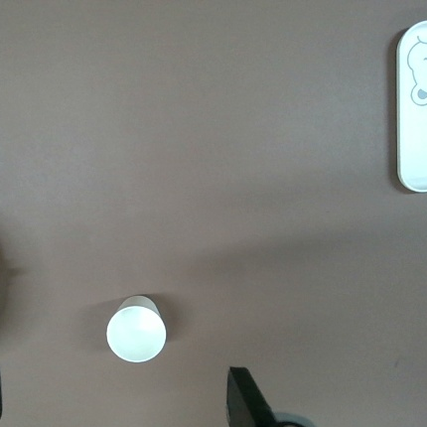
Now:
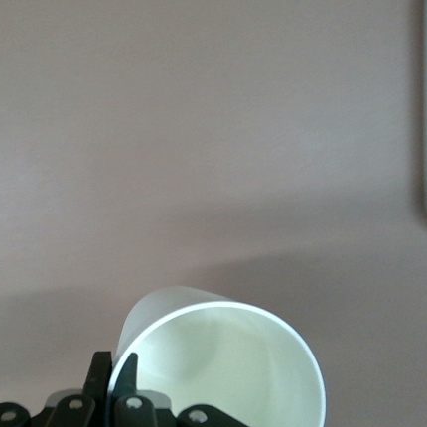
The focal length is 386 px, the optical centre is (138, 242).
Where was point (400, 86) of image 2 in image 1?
[381, 102]
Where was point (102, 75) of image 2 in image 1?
[197, 104]
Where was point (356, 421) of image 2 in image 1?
[354, 311]
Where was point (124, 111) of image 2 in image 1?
[210, 125]
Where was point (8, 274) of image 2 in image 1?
[141, 225]
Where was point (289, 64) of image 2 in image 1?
[310, 91]
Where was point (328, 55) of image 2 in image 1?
[335, 84]
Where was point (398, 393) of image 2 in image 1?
[381, 293]
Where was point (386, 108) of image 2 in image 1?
[372, 116]
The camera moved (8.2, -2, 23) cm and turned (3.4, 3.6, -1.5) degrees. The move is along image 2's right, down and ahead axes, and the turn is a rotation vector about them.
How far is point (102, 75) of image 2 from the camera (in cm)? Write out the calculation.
In image 1: (197, 104)
Lens distortion: small
With the camera's turn undone = (197, 104) rotated by (-3.4, -3.6, 1.5) degrees = (175, 132)
Parallax in x = 175 - 102 = 73 px
Pixels from centre = 175 - 138 = 37 px
Depth = (focal length × move right - pixels from centre × move ahead) / parallax = (386 × 8.2 - 37 × 23) / 73 = (3165.2 - 851) / 73 = 2314.2 / 73 = 31.7 cm
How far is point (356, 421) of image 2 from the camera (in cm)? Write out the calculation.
In image 1: (354, 311)
Lens distortion: small
With the camera's turn undone = (354, 311) rotated by (-3.4, -3.6, 1.5) degrees = (324, 338)
Parallax in y = 338 - 421 = -83 px
Pixels from centre = 338 - 242 = 96 px
Depth = (focal length × move down - pixels from centre × move ahead) / parallax = (386 × (-2) - 96 × 23) / (-83) = (-772 - 2208) / (-83) = -2980 / (-83) = 35.9 cm
